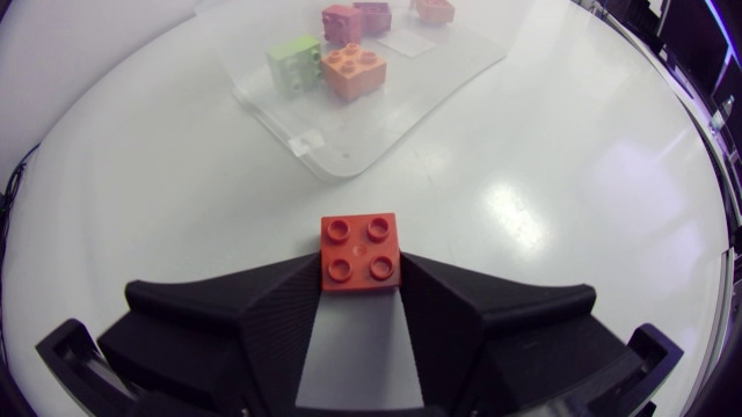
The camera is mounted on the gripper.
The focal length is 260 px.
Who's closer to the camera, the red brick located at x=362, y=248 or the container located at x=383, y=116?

The red brick.

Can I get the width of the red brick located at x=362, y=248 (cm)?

Roughly 3.1 cm.

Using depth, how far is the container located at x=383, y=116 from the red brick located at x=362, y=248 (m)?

Roughly 0.095 m.

